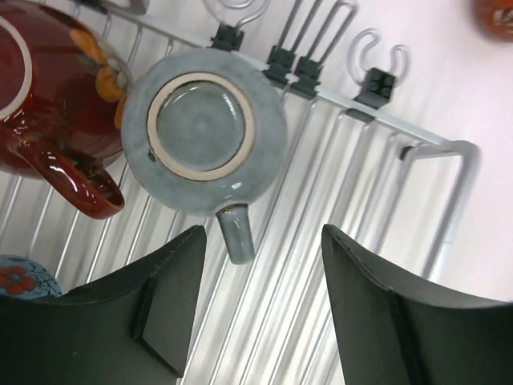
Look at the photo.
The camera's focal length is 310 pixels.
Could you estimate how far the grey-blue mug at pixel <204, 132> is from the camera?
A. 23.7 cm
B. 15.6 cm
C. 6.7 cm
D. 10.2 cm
B. 15.6 cm
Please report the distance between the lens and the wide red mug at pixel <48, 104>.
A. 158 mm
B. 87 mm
A. 158 mm
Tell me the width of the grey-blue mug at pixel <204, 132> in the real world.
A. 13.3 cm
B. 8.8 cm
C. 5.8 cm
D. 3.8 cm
B. 8.8 cm
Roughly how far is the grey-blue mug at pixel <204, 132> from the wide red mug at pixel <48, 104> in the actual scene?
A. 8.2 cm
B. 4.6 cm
A. 8.2 cm
